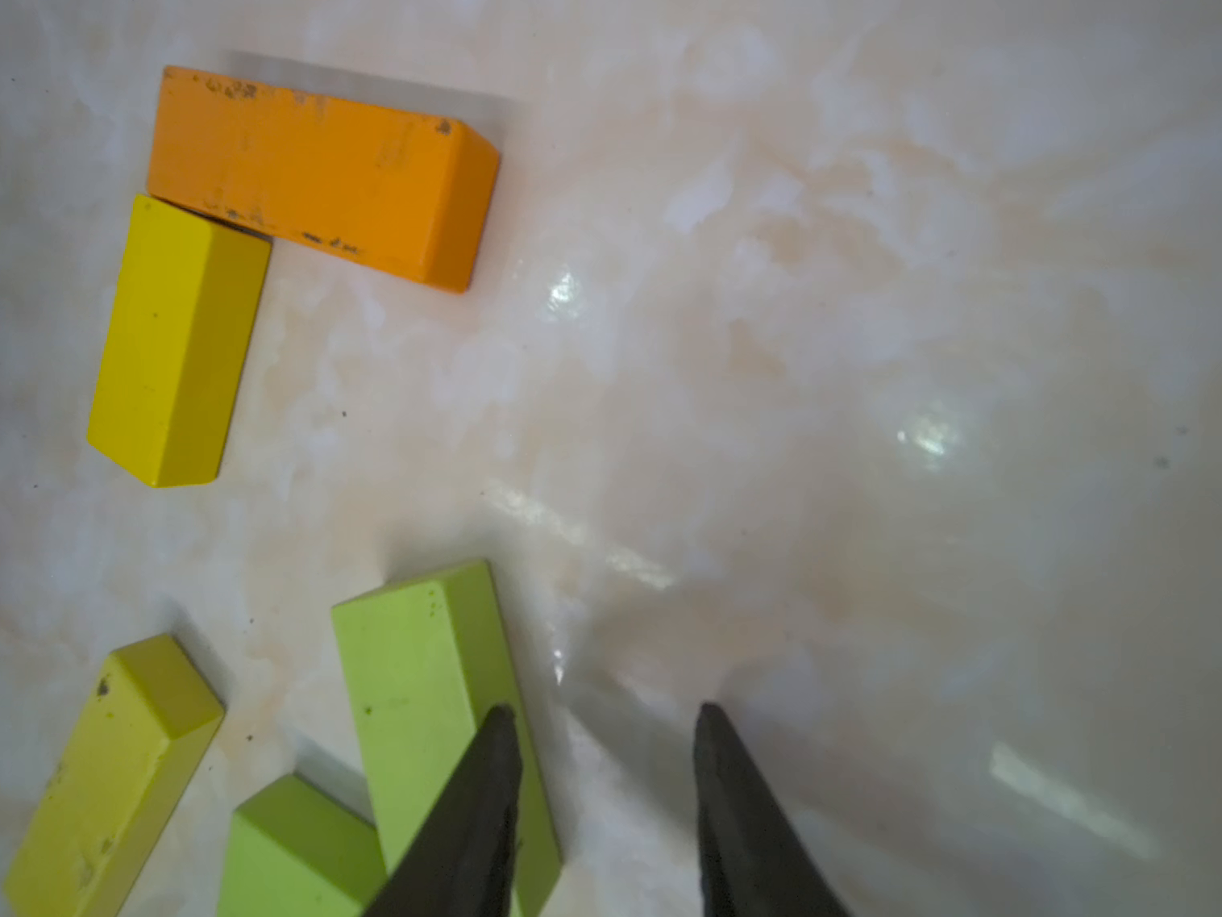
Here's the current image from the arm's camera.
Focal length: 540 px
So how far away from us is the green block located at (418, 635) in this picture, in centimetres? 9.8 cm.
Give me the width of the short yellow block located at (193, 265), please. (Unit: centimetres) 3.2 cm.
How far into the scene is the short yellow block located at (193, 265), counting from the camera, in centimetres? 12.2 cm.
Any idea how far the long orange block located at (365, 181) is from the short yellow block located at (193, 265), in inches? 2.0 in.
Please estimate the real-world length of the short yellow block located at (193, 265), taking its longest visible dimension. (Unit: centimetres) 5.9 cm.
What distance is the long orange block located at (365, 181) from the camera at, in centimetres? 10.5 cm.
